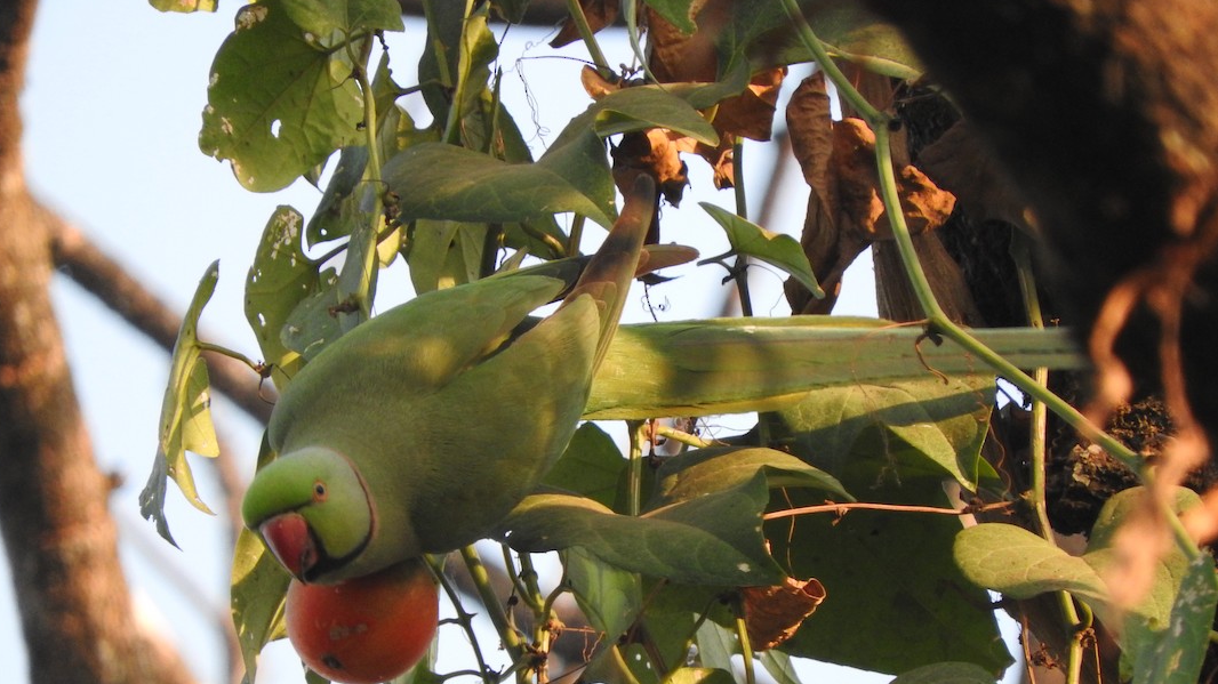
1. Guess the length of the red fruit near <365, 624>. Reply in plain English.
Roughly 49 millimeters.
